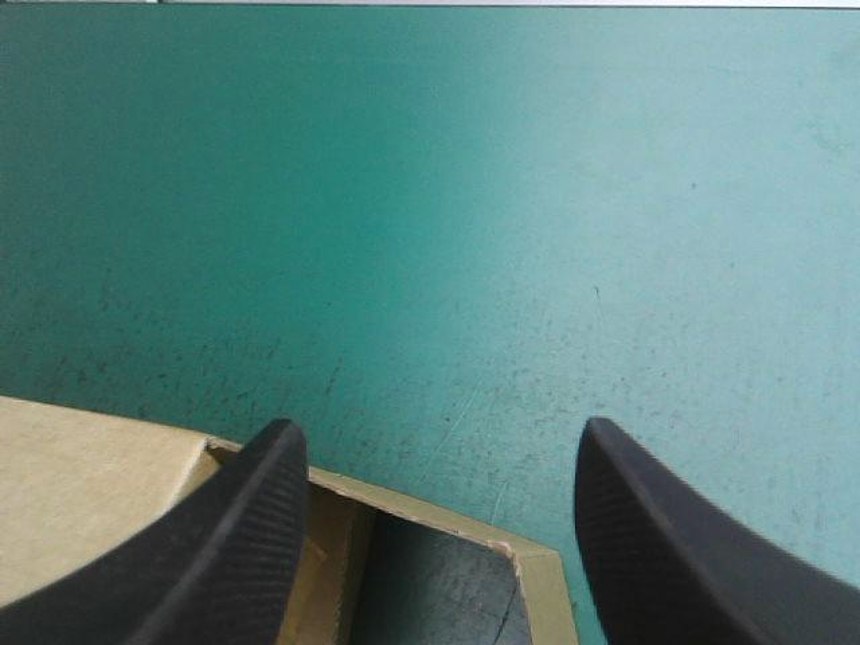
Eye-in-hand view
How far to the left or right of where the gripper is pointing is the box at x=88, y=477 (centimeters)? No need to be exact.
12 centimeters to the left.
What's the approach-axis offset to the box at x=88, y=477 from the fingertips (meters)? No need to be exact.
Approx. 0.09 meters.
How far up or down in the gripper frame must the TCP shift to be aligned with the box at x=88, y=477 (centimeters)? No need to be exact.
7 centimeters down.
